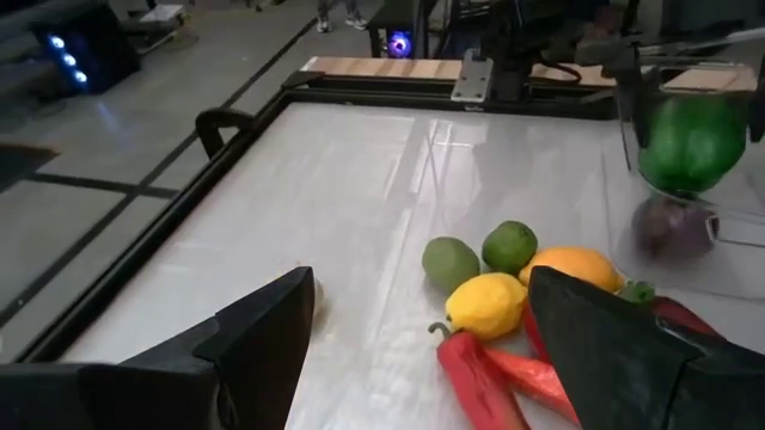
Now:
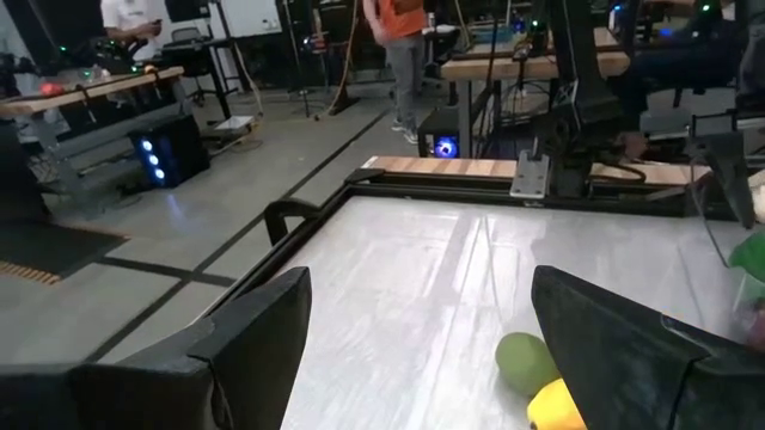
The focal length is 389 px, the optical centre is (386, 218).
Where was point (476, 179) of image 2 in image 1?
[419, 82]
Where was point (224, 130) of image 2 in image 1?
[150, 23]
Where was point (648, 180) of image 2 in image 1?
[583, 82]
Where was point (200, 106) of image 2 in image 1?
out of view
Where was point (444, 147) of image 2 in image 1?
[397, 43]
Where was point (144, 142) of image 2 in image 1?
[52, 38]
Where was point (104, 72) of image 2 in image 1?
out of view
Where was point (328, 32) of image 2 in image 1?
out of view
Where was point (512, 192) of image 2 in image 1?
[453, 96]
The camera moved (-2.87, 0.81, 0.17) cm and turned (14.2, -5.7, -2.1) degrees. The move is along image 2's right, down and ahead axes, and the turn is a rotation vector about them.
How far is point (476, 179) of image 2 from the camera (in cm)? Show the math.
Same point in image 1: (419, 82)
Lens distortion: small
Without the rotation = (419, 82) rotated by (-14.2, 5.7, 2.1) degrees = (459, 184)
Disparity in x = 459 − 476 = -17 px
Pixels from centre = 459 − 386 = 73 px
Depth = (focal length × move right − pixels from centre × move ahead) ÷ disparity = (389 × (-2.87) − 73 × 0.17) ÷ (-17) = (-1116.43 − 12.41) ÷ (-17) = -1128.84 ÷ (-17) = 66.4 cm
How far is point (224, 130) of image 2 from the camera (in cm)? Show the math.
Same point in image 1: (150, 23)
Lens distortion: small
Without the rotation = (150, 23) rotated by (-14.2, 5.7, 2.1) degrees = (222, 132)
Disparity in x = 222 − 224 = -2 px, too small to triangulate
Estimated depth ≈ 383.9 cm
